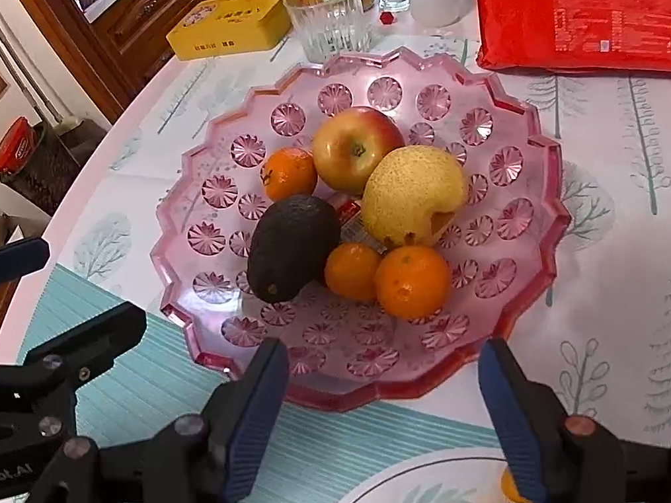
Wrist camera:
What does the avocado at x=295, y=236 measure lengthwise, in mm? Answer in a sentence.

The true length of the avocado at x=295, y=236, not its pixel size, is 76 mm.

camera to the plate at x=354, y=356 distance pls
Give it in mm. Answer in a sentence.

The range from the camera to the plate at x=354, y=356 is 223 mm.

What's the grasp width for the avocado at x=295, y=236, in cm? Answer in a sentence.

A gripper closing on the avocado at x=295, y=236 needs an opening of about 5.1 cm.

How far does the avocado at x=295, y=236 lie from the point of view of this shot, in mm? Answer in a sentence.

Along the camera's viewing axis, the avocado at x=295, y=236 is 251 mm out.

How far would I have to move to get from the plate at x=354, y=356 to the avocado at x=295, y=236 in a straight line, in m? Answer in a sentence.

As the crow flies, the plate at x=354, y=356 to the avocado at x=295, y=236 is 0.083 m.

